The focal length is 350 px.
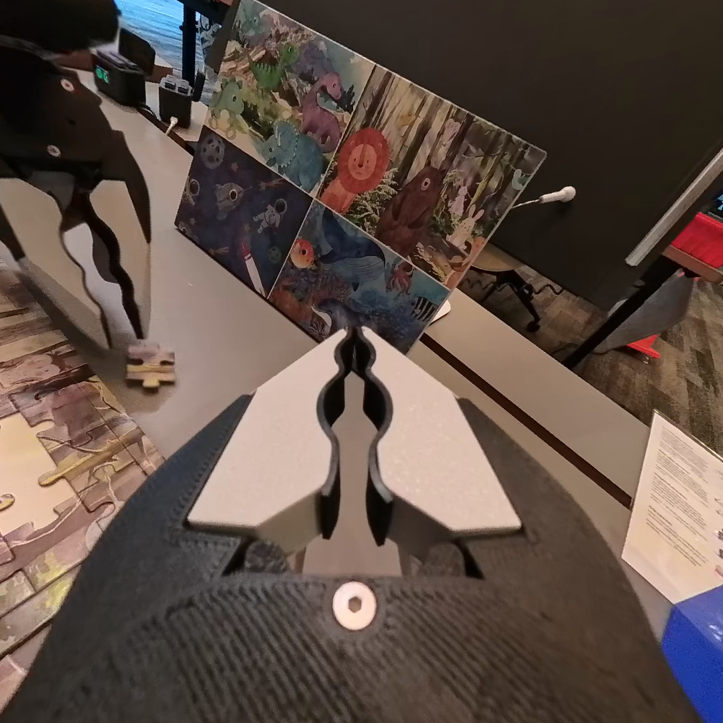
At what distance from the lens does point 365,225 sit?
0.31 metres

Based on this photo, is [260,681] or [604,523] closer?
[260,681]

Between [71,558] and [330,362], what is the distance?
17.9 centimetres

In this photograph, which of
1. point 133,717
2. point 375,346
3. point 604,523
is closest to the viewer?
point 133,717

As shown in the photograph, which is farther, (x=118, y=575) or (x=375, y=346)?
(x=375, y=346)

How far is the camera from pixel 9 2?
0.14 meters

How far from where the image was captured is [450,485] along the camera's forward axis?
7.2cm

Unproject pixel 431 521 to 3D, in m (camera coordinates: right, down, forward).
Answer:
(0.013, 0.029, 0.065)

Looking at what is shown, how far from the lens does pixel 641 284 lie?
1513 millimetres

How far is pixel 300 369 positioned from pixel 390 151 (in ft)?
0.83

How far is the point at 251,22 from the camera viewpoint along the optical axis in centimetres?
31.0

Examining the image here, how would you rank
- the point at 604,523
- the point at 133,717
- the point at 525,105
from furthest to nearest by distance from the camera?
the point at 604,523, the point at 525,105, the point at 133,717

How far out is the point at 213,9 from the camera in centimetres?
192.2

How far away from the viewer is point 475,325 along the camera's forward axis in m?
0.49

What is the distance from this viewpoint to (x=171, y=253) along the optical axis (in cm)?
36.7

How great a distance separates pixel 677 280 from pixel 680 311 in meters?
0.15

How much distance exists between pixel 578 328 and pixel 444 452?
2.78 m

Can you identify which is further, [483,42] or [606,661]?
[483,42]

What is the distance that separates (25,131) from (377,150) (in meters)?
0.22

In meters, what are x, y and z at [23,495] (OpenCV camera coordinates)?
(-0.178, 0.071, 0.184)

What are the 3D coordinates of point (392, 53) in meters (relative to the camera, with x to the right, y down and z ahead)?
(0.026, -0.264, 0.303)

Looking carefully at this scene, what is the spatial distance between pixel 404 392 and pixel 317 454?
0.03 metres

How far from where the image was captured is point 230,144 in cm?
34.6
